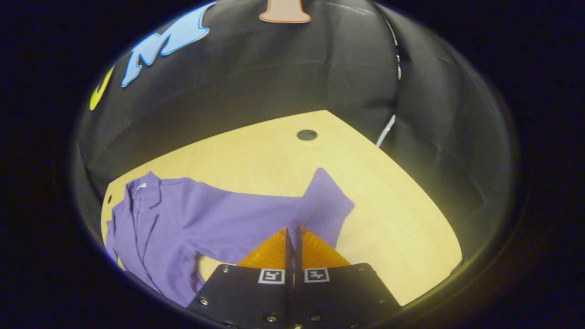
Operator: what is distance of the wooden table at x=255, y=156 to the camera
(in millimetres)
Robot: 315 millimetres
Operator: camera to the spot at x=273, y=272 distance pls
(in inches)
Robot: 2.5 inches
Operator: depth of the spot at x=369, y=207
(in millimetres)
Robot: 199 millimetres
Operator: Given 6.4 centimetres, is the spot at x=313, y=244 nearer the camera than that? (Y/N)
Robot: N
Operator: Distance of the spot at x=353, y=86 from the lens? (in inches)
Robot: 15.8 inches
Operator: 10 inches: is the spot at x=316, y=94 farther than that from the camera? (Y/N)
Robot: Y
